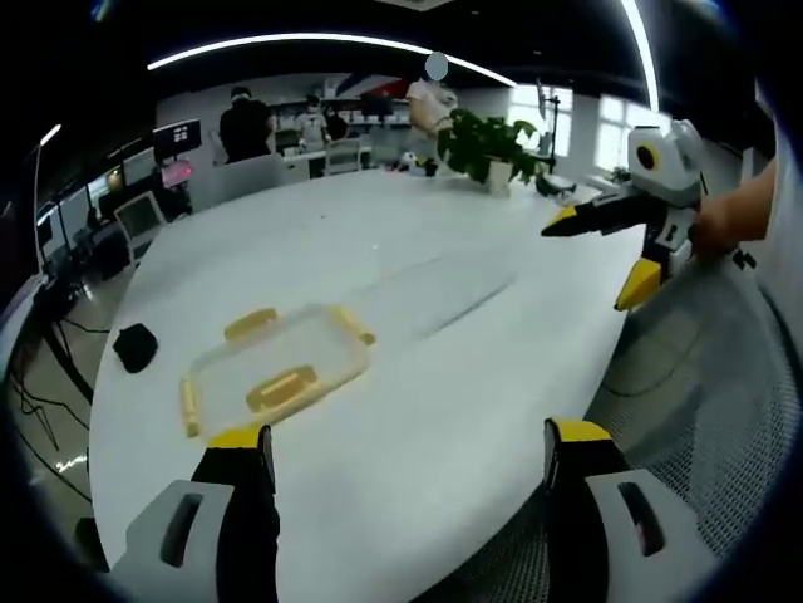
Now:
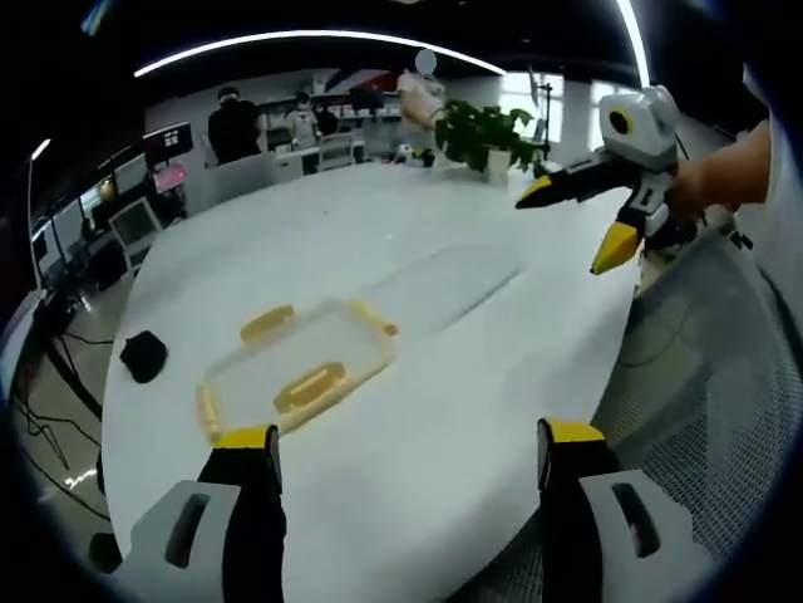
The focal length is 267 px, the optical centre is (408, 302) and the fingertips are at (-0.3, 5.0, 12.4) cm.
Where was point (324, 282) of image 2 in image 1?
[311, 286]
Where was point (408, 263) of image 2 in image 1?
[396, 270]
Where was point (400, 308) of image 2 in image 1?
[382, 316]
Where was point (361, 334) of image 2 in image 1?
[339, 340]
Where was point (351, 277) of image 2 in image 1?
[338, 282]
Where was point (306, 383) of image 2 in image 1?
[276, 385]
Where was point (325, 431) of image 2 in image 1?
[298, 431]
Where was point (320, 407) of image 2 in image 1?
[294, 408]
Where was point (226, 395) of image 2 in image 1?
[207, 389]
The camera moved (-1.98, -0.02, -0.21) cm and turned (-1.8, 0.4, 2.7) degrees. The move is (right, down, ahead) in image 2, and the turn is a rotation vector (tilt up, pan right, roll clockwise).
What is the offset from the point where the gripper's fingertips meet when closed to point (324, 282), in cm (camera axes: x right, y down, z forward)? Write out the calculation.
Match in image 1: (311, 286)
Lens distortion: too large to triangulate
Depth by eye ≈ 33.2 cm
Right of the camera ≈ -10.8 cm
Down from the camera ≈ -2.6 cm
Offset = (right, down, depth) - fingertips = (-10.8, -2.6, 33.2) - (-0.3, 5.0, 12.4) = (-10.5, -7.6, 20.8) cm
Between the fingers? no
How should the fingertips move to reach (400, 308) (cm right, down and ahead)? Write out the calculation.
Match in image 1: (382, 316)
Lens distortion: too large to triangulate
Depth by eye ≈ 28.7 cm
Right of the camera = (x - centre x) · depth / focal length = (400 - 408) · 28.7 / 267 = -0.9 cm
Down from the camera = (y - centre y) · depth / focal length = (308 - 302) · 28.7 / 267 = 0.6 cm
Offset = (right, down, depth) - fingertips = (-0.9, 0.6, 28.7) - (-0.3, 5.0, 12.4) = (-0.6, -4.4, 16.3) cm
Between the fingers? no
